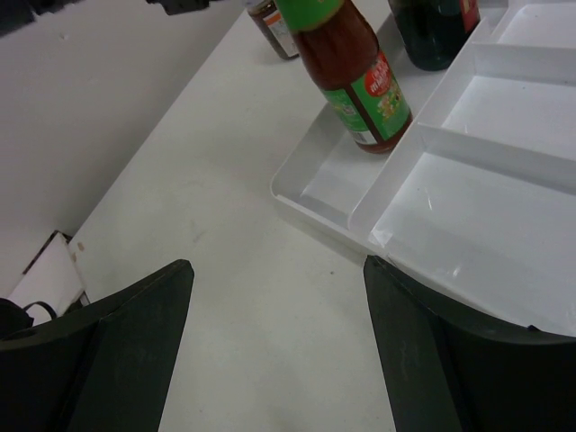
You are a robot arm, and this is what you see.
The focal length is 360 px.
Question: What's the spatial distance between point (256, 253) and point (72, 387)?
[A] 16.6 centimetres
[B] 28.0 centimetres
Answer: B

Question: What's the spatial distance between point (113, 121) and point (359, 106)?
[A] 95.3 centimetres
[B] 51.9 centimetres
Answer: B

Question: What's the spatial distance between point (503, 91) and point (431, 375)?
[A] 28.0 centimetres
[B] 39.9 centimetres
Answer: A

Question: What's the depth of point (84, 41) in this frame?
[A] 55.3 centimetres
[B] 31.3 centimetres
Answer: A

